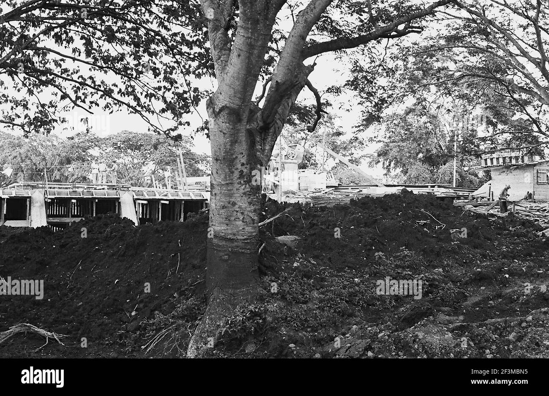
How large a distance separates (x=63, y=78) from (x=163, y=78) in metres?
2.21

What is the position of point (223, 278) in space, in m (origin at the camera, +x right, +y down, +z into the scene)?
(-0.67, 1.04, 6.02)

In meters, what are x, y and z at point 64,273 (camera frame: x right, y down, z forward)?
(-3.23, 1.16, 7.12)

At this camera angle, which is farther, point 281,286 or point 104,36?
point 104,36

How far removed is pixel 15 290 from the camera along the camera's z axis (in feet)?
21.9

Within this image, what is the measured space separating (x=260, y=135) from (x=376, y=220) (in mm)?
3723

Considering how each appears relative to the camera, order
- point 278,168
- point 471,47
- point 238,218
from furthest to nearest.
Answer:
point 278,168 → point 471,47 → point 238,218

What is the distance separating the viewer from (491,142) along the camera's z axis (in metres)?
15.4

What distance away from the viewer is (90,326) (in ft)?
19.3

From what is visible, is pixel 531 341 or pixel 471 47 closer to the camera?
pixel 531 341

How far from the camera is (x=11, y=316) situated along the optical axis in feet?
20.0

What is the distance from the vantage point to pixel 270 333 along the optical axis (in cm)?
548

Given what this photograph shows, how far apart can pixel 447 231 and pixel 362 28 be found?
175 inches

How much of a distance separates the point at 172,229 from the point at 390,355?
4100 mm

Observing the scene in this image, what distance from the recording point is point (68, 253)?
7.53 metres

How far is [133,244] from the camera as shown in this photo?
736 cm

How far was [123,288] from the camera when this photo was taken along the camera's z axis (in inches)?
256

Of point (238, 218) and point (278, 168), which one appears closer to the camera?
point (238, 218)

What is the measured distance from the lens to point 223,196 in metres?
6.13

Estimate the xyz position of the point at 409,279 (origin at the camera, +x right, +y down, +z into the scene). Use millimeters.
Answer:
(2150, 1291, 7359)

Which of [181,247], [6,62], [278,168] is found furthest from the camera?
[278,168]

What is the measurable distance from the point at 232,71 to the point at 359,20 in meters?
4.31

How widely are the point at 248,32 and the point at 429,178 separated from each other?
3509 cm
